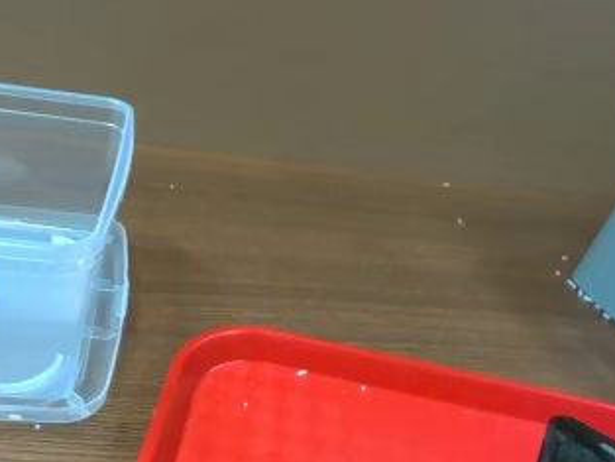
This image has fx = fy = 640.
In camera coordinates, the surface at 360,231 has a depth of 544 mm.
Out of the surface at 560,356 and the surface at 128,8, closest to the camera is the surface at 560,356.
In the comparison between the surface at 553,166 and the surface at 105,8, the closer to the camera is the surface at 105,8.
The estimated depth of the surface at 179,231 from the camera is 481 mm.
